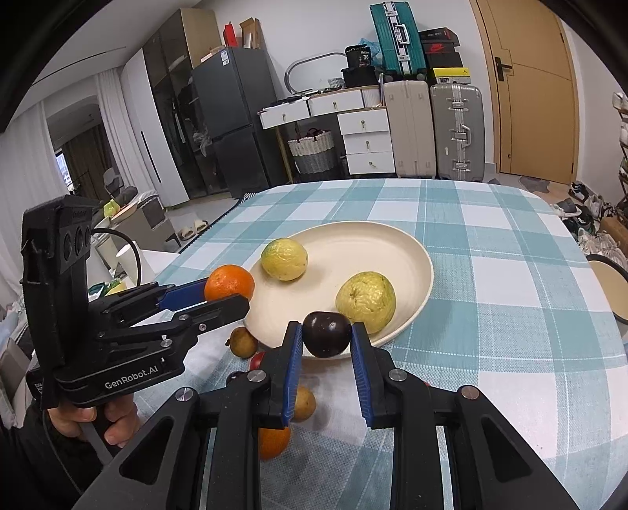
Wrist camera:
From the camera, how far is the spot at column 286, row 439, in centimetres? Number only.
13.2
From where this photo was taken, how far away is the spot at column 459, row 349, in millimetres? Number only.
173
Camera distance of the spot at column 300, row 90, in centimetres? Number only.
172.8
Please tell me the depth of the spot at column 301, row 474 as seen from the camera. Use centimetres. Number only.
12.2
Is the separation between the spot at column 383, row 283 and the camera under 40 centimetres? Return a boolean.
true
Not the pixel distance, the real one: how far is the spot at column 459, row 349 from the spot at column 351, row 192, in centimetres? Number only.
38.9
